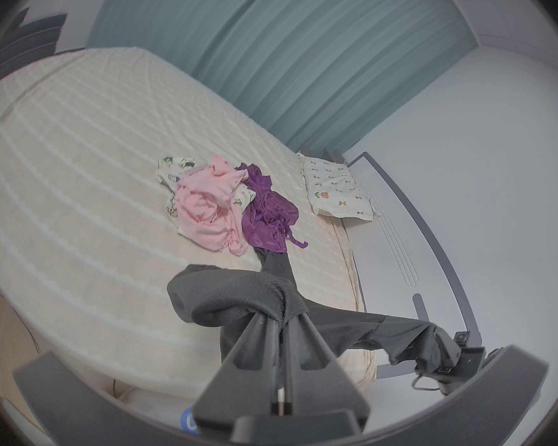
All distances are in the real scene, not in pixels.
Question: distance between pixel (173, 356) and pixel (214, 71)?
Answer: About 71.1 in

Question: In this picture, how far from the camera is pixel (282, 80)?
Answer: About 44.6 in

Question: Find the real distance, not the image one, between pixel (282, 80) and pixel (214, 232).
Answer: About 57.5 in

